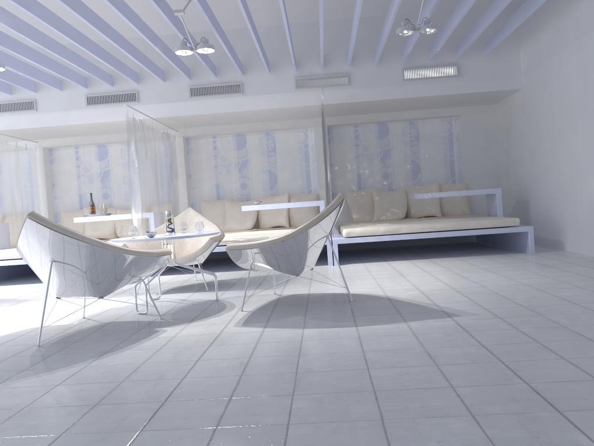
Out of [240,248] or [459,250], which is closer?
[240,248]

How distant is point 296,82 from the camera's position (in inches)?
293

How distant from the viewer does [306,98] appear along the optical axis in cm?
673

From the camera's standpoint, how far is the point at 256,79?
676 centimetres

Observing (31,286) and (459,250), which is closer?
(31,286)

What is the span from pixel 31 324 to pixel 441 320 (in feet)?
8.99

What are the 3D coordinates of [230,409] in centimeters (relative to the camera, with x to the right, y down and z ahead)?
(-23, 64, 176)

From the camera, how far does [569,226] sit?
556 cm

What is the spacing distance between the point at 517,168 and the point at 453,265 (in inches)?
100

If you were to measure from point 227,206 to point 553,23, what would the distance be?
4.77 meters

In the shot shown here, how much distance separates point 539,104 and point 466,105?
1.49 metres

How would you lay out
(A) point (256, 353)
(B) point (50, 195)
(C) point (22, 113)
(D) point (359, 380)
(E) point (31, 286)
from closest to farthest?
(D) point (359, 380), (A) point (256, 353), (E) point (31, 286), (C) point (22, 113), (B) point (50, 195)

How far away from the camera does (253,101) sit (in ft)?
22.2

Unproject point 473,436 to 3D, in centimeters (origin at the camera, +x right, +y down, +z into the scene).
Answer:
(49, 60, 144)

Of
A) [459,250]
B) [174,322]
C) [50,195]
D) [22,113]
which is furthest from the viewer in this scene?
[50,195]

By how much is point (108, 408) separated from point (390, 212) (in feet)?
19.7

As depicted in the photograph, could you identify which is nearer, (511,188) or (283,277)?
(283,277)

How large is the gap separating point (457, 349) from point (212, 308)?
1.94 m

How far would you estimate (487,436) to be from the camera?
1435mm

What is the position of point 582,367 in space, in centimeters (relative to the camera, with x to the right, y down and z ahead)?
(108, 54, 194)

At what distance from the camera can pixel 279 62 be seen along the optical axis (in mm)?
6735

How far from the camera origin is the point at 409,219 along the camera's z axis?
732 centimetres

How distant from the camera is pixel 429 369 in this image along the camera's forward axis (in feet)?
6.68
